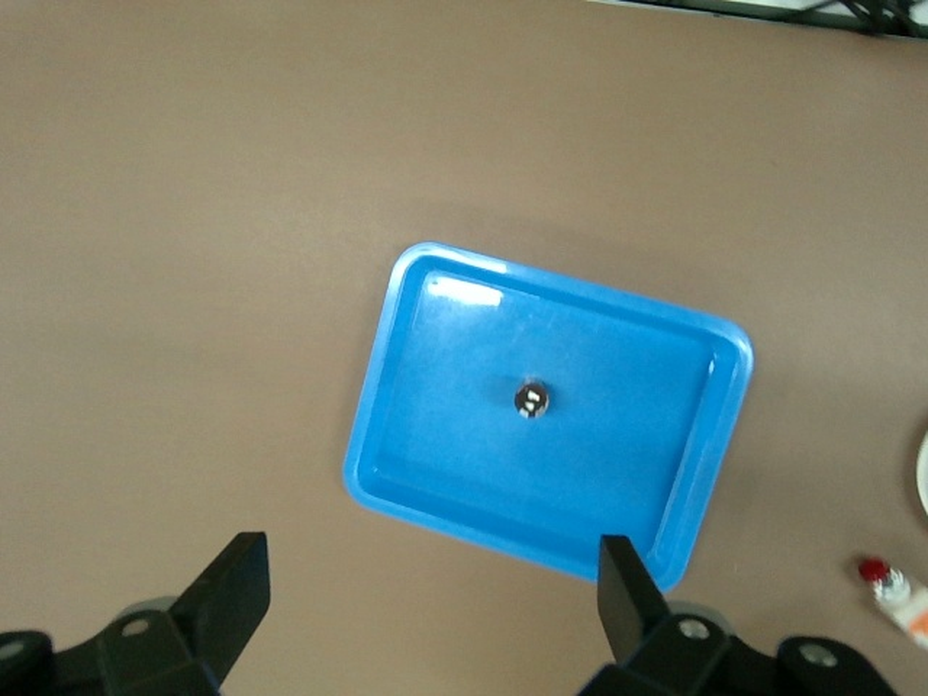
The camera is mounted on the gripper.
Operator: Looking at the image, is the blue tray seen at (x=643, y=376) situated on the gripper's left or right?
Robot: That's right.
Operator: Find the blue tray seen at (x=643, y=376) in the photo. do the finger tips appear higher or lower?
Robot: In the photo, the finger tips appear lower than the blue tray seen at (x=643, y=376).
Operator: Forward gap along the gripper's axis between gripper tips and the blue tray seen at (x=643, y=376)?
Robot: Roughly 36.6 cm.
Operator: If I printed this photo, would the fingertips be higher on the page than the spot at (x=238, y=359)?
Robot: No.
